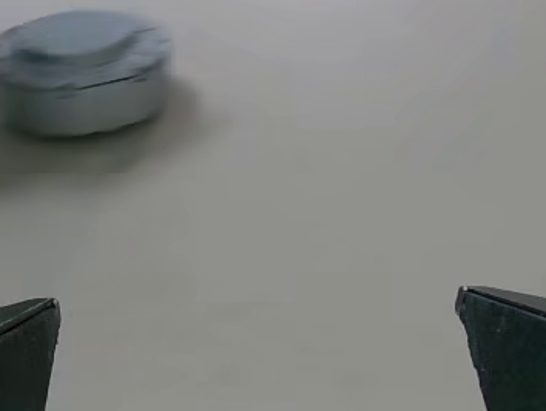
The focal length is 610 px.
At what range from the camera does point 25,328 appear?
0.269 ft

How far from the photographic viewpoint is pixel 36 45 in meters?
0.32

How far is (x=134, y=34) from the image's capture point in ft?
1.12

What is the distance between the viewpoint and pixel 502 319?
0.315 ft

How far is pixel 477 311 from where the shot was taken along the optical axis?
0.339 ft

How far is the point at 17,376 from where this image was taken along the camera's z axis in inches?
3.05

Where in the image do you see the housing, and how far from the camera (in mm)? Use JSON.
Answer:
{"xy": [82, 102], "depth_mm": 313}

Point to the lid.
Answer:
(82, 37)
